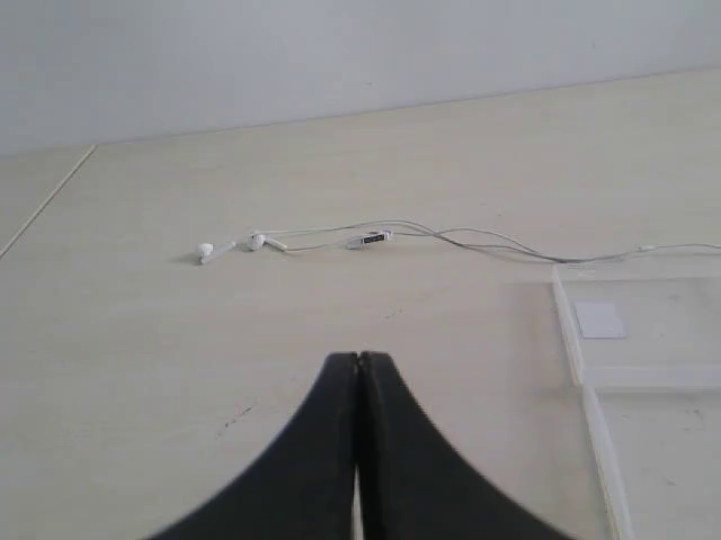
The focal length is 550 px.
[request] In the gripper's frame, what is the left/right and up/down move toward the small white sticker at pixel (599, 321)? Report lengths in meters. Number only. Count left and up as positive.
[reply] -0.149, -0.096
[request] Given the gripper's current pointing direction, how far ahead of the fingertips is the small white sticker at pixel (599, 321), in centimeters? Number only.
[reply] 21.0
